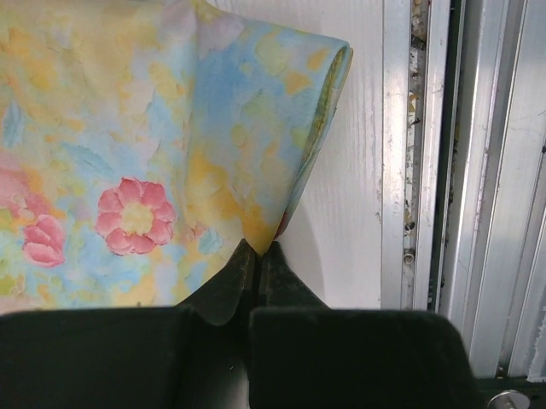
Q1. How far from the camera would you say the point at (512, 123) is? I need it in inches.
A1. about 6.7 inches

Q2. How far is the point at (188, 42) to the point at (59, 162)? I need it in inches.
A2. about 3.8 inches

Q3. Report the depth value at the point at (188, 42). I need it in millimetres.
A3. about 145 millimetres

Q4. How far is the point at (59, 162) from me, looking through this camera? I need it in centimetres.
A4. about 17.7 centimetres

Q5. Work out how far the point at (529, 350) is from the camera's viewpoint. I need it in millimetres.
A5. about 235 millimetres

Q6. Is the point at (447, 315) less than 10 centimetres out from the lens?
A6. no

